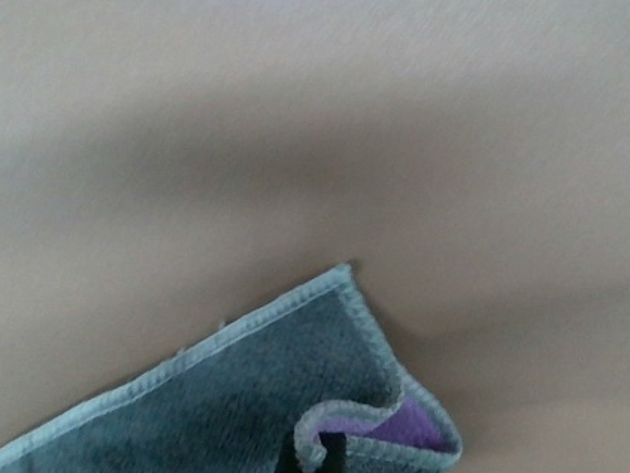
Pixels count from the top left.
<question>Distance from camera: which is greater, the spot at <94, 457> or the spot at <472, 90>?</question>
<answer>the spot at <94, 457></answer>
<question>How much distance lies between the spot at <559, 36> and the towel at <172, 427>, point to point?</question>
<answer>16.5cm</answer>
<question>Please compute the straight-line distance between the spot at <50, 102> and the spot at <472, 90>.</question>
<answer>11.9cm</answer>
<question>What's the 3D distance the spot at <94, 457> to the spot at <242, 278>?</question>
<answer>7.9cm</answer>
